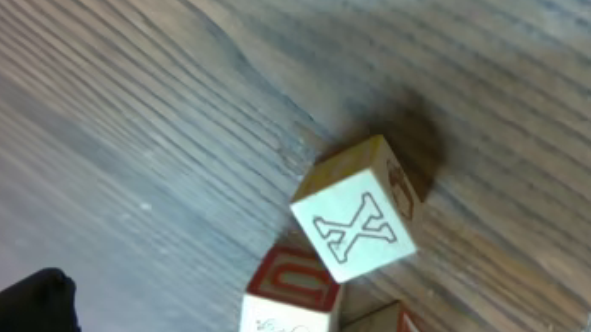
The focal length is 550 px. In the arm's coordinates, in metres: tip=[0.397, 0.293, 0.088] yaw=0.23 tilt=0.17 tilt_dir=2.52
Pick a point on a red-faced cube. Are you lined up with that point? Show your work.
Red-faced cube: at (292, 295)
Where the gripper would land: (397, 116)
Gap right in the image ≈ -0.032 m
Gap up in the image ≈ -0.056 m
Image right, in the arm's axes = (cos(yaw), sin(yaw)) = (cos(0.23), sin(0.23)) = (0.974, 0.228)
Image up, in the arm's axes = (-sin(yaw), cos(yaw)) = (-0.228, 0.974)
Move = gap right × image right + gap up × image up = -0.032 × (0.974, 0.228) + (-0.056) × (-0.228, 0.974) = (-0.018, -0.062) m
New position = tip + move = (0.397, 0.293) + (-0.018, -0.062) = (0.379, 0.231) m
Length of the move = √((-0.018)² + (-0.062)²) = 0.065 m
Lined up (within 0.02 m)? 0.065 ≥ 0.02, so no
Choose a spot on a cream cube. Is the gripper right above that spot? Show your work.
Cream cube: at (356, 205)
Where the gripper would land: (397, 116)
Gap right in the image ≈ -0.009 m
Gap up in the image ≈ -0.017 m
Image right, in the arm's axes = (cos(yaw), sin(yaw)) = (cos(0.23), sin(0.23)) = (0.974, 0.228)
Image up, in the arm's axes = (-sin(yaw), cos(yaw)) = (-0.228, 0.974)
Move = gap right × image right + gap up × image up = -0.009 × (0.974, 0.228) + (-0.017) × (-0.228, 0.974) = (-0.005, -0.019) m
New position = tip + move = (0.397, 0.293) + (-0.005, -0.019) = (0.392, 0.274) m
Length of the move = √((-0.005)² + (-0.019)²) = 0.01965 m
Lined up (within 0.02 m)? 0.01965 < 0.02, so yes
